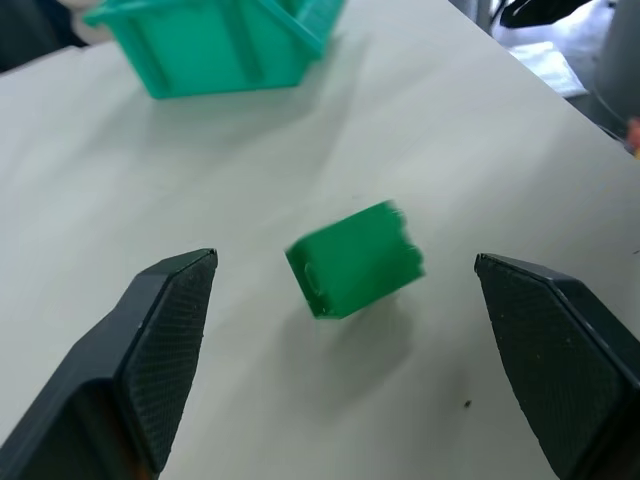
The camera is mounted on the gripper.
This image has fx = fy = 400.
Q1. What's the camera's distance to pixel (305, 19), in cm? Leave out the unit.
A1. 28.7

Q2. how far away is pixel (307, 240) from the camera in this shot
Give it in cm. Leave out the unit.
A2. 13.3

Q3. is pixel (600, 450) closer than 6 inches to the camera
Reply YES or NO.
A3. YES.

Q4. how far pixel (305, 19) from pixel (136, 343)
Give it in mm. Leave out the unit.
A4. 290

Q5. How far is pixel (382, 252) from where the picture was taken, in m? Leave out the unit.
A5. 0.137

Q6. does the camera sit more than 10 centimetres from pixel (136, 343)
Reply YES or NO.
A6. NO.

